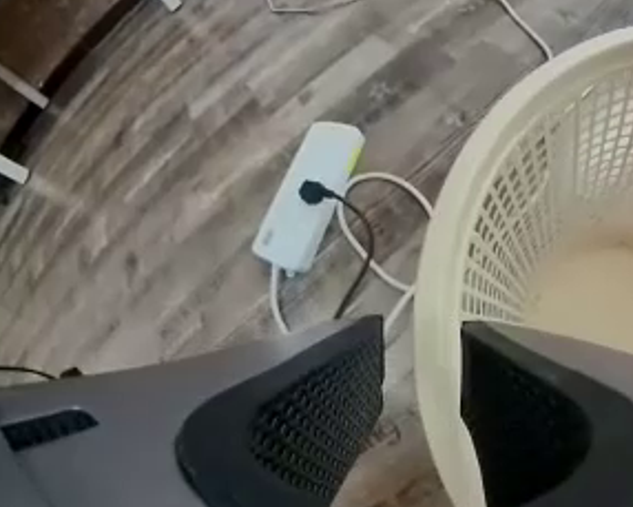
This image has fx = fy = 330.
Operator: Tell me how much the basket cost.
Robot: I can't tell the basket's price from this photo.
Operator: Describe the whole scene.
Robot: The view looks down at a grayish-brown floor with a wood-plank pattern, where a white power strip lies with a black plug in it and cables around it. A cream-colored basket with a perforated side stands on the right. The gripper's gray and black jaws reach in along the bottom edge.
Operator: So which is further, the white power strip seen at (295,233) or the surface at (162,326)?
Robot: The surface at (162,326)
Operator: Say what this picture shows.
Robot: A gripper's two dark jaws are seen above a wood-look floor, with a white power strip and a cream-colored plastic basket nearby.
